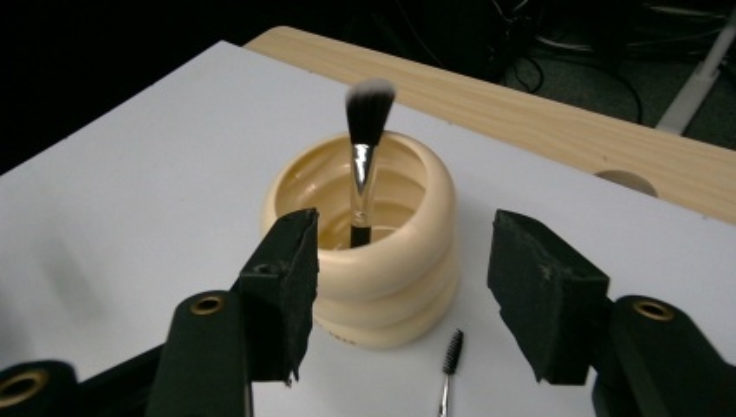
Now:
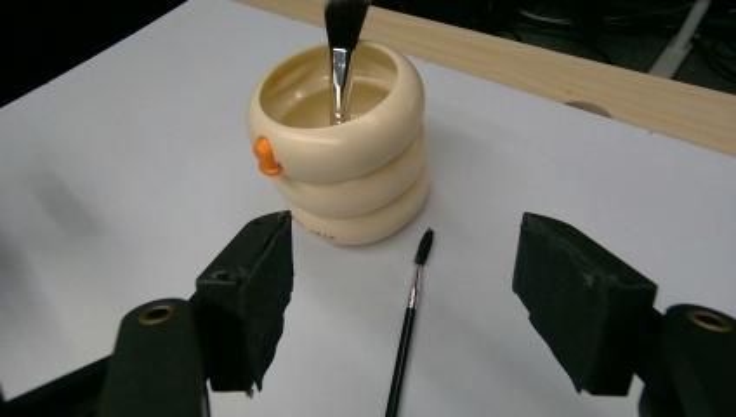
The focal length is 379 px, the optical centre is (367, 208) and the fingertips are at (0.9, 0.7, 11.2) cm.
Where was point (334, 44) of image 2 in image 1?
[355, 140]
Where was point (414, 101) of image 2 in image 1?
[445, 206]
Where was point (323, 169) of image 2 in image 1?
[349, 290]
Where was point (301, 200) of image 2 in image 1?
[324, 312]
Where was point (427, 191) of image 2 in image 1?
[456, 286]
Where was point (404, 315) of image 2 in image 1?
out of view
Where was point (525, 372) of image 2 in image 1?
out of view
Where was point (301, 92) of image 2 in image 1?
[319, 181]
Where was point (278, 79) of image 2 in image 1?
[297, 170]
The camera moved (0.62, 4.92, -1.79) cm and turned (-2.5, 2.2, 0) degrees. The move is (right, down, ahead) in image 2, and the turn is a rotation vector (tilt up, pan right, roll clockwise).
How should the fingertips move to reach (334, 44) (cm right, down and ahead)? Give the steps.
Match in image 1: (355, 140)
Lens distortion: small
Without the rotation = (355, 140) rotated by (2.5, -2.2, 0) degrees = (340, 123)
Parallax in y = 123 - 44 = 79 px
Pixels from centre = 123 - 208 = -85 px
Depth = (focal length * move down - pixels from centre * move ahead) / parallax = (379 * 4.92 - (-85) * (-1.79)) / 79 = (1864.68 - 152.15) / 79 = 1712.53 / 79 = 21.7 cm
Right of the camera = (x - centre x) * depth / focal length = (334 - 367) * 21.7 / 379 = -1.9 cm
Down from the camera = (y - centre y) * depth / focal length = (44 - 208) * 21.7 / 379 = -9.4 cm
From the fingertips = (right, down, depth) - fingertips = (-1.9, -9.4, 21.7) - (0.9, 0.7, 11.2) = (-2.8, -10.1, 10.5) cm
Between the fingers? no
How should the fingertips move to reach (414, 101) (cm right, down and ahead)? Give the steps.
Match in image 1: (445, 206)
Lens distortion: small
Without the rotation = (445, 206) rotated by (2.5, -2.2, 0) degrees = (430, 190)
Parallax in y = 190 - 101 = 89 px
Pixels from centre = 190 - 208 = -18 px
Depth = (focal length * move down - pixels from centre * move ahead) / parallax = (379 * 4.92 - (-18) * (-1.79)) / 89 = (1864.68 - 32.22) / 89 = 1832.46 / 89 = 20.6 cm
Right of the camera = (x - centre x) * depth / focal length = (414 - 367) * 20.6 / 379 = 2.6 cm
Down from the camera = (y - centre y) * depth / focal length = (101 - 208) * 20.6 / 379 = -5.8 cm
From the fingertips = (right, down, depth) - fingertips = (2.6, -5.8, 20.6) - (0.9, 0.7, 11.2) = (1.7, -6.5, 9.4) cm
Between the fingers? no
